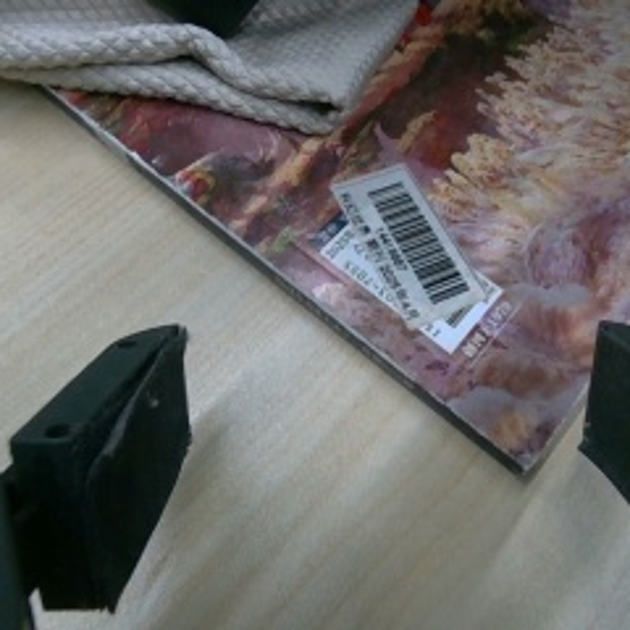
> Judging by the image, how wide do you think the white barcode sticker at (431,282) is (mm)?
19 mm
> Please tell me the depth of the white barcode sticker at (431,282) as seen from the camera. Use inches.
4.9 in or so.
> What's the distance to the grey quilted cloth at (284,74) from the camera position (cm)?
Close to 14.1 cm.
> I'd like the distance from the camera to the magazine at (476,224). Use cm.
The depth is 13.2 cm.
